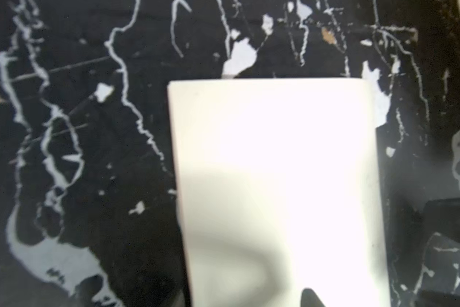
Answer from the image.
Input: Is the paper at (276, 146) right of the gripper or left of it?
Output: Right.
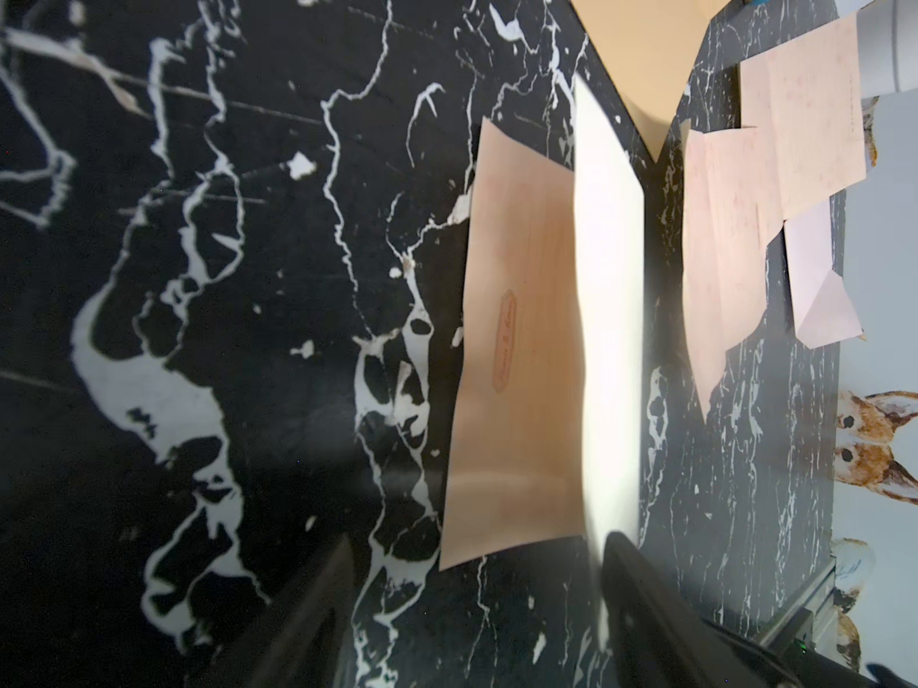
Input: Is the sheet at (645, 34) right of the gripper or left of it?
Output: Right.
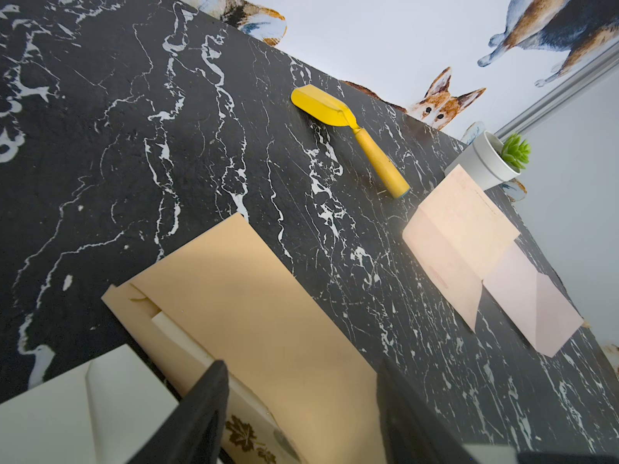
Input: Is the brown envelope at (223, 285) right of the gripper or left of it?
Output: Left.
